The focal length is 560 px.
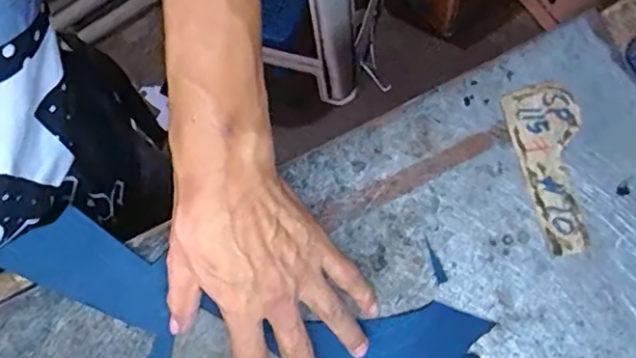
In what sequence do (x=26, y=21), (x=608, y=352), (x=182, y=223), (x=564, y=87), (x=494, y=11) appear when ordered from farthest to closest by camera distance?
(x=494, y=11) > (x=564, y=87) > (x=608, y=352) > (x=182, y=223) > (x=26, y=21)

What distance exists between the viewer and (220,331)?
1.266 feet

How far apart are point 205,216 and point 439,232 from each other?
0.595 feet

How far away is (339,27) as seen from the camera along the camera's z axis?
1.257 m

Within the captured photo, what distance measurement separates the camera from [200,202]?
0.308 metres

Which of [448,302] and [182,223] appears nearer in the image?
[182,223]

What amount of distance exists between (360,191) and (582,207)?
164 mm

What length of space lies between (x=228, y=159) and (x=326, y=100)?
110.7cm

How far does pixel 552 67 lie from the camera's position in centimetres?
44.5

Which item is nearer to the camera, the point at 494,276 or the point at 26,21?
the point at 26,21

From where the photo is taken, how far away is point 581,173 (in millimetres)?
419

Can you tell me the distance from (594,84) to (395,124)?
16.1cm

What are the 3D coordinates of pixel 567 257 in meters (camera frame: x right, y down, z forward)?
(0.181, 0.057, 0.403)

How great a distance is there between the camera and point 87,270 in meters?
0.388

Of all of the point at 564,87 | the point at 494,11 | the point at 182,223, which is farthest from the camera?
the point at 494,11

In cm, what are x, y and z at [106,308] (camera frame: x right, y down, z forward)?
(-14.6, 8.9, 38.5)

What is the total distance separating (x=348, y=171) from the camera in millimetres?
419

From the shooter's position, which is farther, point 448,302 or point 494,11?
point 494,11

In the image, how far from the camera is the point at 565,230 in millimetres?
408

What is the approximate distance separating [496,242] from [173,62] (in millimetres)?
258

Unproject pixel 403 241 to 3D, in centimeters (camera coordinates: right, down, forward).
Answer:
(6.2, 4.6, 40.6)

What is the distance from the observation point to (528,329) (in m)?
0.390

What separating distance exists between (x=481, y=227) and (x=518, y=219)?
0.029 meters
